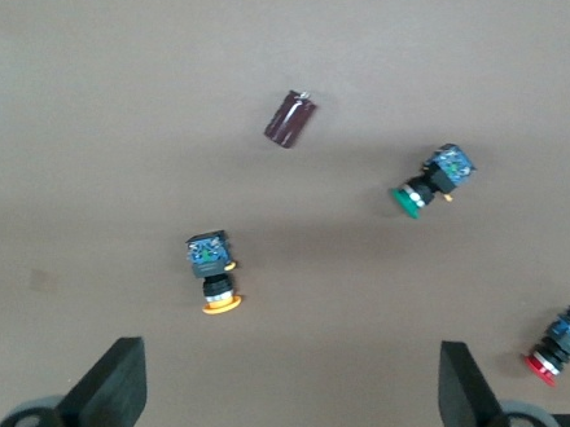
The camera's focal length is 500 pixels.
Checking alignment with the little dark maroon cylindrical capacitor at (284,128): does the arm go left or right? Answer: left
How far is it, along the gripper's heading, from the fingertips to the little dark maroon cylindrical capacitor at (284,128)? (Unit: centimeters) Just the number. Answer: 32.6
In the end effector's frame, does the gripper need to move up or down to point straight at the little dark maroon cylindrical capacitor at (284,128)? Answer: up
